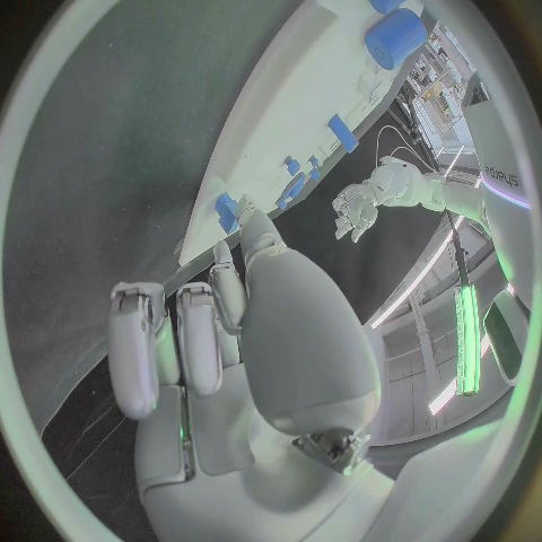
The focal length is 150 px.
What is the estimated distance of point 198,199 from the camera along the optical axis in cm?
11.1

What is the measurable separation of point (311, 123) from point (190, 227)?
0.134 meters

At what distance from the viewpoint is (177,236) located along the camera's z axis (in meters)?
0.128

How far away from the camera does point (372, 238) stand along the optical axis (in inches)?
39.29

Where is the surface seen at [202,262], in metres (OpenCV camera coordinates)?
(-0.108, -0.012, 0.246)

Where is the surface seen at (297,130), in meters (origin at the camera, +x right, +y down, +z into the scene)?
(0.026, -0.093, 0.103)

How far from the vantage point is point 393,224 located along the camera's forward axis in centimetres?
92.8

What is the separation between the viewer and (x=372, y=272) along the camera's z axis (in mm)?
1054

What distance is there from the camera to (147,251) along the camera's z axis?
10.1cm

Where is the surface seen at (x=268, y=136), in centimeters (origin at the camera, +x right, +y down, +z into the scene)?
(0.2, -7.1, 8.5)

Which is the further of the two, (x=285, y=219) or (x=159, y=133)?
(x=285, y=219)

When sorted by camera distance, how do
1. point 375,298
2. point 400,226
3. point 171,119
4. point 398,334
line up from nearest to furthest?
point 171,119, point 400,226, point 375,298, point 398,334

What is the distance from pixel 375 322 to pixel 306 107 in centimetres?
253.9

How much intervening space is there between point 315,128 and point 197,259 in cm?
20.4

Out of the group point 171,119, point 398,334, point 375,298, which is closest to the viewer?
point 171,119

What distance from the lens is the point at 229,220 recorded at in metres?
0.126

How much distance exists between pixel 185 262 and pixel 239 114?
0.149 meters

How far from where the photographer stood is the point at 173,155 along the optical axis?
0.211 feet

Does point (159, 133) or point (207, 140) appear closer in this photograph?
point (159, 133)

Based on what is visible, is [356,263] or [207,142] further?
[356,263]

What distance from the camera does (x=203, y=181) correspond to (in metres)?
0.100

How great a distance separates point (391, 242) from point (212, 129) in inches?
54.06
